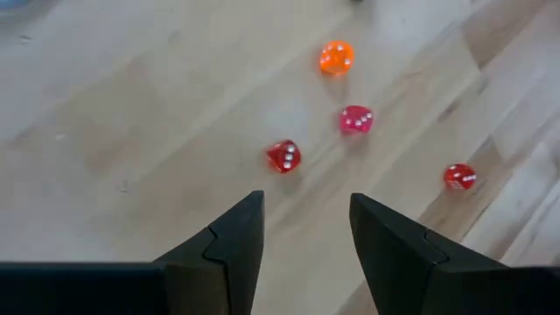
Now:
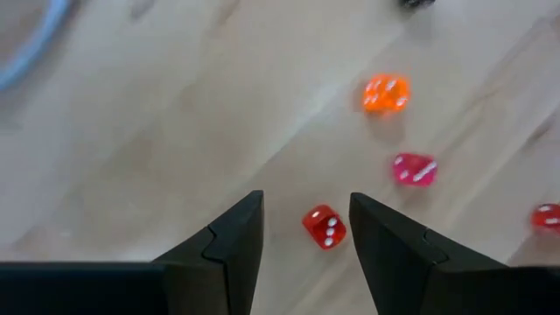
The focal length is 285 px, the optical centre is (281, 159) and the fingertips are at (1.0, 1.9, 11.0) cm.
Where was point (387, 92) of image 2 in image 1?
[337, 54]
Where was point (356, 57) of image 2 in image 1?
[315, 27]
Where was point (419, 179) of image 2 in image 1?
[360, 125]
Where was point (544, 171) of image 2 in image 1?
[454, 139]
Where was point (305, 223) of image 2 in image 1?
[267, 151]
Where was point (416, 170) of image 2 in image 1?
[357, 118]
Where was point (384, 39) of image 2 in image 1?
[336, 19]
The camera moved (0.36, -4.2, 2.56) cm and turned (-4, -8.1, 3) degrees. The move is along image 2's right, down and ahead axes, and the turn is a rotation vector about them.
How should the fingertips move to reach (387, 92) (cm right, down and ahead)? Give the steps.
Match in image 1: (337, 54)
Lens distortion: small
Corrected for the turn = (337, 54) rotated by (4, 8.1, -3) degrees = (376, 22)
Disparity in y = 22 − 92 = -70 px
Pixels from centre = 22 − 159 = -137 px
Depth = (focal length × move down − pixels from centre × move ahead) ÷ disparity = (285 × (-4.2) − (-137) × 2.56) ÷ (-70) = (-1197 − (-350.72)) ÷ (-70) = -846.28 ÷ (-70) = 12.1 cm
Right of the camera = (x − centre x) × depth ÷ focal length = (387 − 281) × 12.1 ÷ 285 = 4.5 cm
Down from the camera = (y − centre y) × depth ÷ focal length = (92 − 159) × 12.1 ÷ 285 = -2.8 cm
From the fingertips = (right, down, depth) − fingertips = (4.5, -2.8, 12.1) − (1.0, 1.9, 11.0) = (3.5, -4.7, 1.1) cm
Between the fingers? no
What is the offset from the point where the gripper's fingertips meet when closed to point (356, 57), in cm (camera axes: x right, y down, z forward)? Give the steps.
Match in image 1: (315, 27)
Lens distortion: small
Corrected for the turn = (315, 27) rotated by (4, 8.1, -3) degrees = (351, -5)
Disparity in y = -5 − 57 = -62 px
Pixels from centre = -5 − 159 = -164 px
Depth = (focal length × move down − pixels from centre × move ahead) ÷ disparity = (285 × (-4.2) − (-164) × 2.56) ÷ (-62) = (-1197 − (-419.84)) ÷ (-62) = -777.16 ÷ (-62) = 12.5 cm
Right of the camera = (x − centre x) × depth ÷ focal length = (356 − 281) × 12.5 ÷ 285 = 3.3 cm
Down from the camera = (y − centre y) × depth ÷ focal length = (57 − 159) × 12.5 ÷ 285 = -4.5 cm
From the fingertips = (right, down, depth) − fingertips = (3.3, -4.5, 12.5) − (1.0, 1.9, 11.0) = (2.3, -6.4, 1.5) cm
Between the fingers? no
